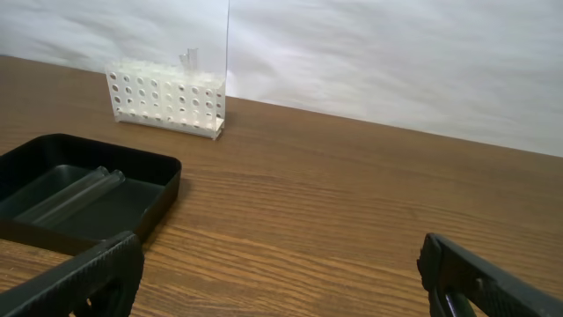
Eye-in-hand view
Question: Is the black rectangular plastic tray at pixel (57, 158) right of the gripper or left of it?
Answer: Left

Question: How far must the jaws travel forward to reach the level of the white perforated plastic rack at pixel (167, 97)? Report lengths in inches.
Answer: 15.0 inches

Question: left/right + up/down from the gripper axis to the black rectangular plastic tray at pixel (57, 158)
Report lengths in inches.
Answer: 11.3 inches to the left and 3.7 inches down

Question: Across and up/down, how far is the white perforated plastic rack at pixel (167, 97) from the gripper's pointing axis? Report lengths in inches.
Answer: 7.4 inches to the left and 2.2 inches down

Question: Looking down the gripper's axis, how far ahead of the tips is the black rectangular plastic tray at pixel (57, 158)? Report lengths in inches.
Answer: 9.5 inches

